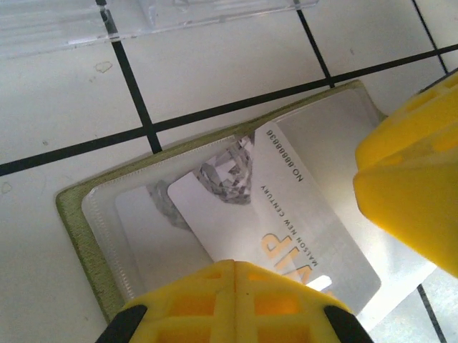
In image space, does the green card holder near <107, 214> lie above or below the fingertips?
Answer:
above
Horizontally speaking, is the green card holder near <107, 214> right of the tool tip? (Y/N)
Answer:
N
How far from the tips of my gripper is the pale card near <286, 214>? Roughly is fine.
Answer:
3 cm
